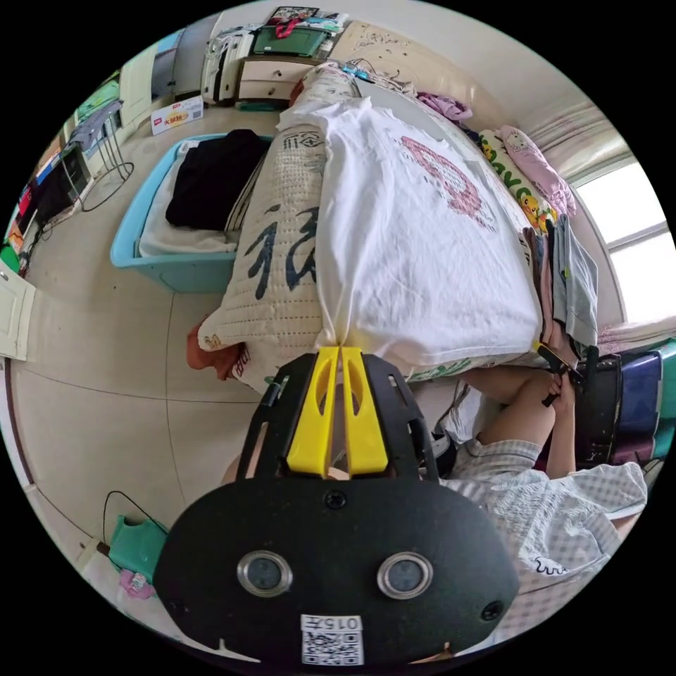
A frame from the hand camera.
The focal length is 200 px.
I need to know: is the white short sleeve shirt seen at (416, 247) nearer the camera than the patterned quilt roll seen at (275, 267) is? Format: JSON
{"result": false}
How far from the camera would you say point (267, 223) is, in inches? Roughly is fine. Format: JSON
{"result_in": 7}
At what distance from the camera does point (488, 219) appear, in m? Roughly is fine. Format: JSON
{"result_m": 0.34}
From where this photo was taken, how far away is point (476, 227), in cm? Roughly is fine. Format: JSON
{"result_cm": 29}
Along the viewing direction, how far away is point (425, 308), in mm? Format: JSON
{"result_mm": 195}
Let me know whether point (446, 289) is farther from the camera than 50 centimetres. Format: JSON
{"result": false}
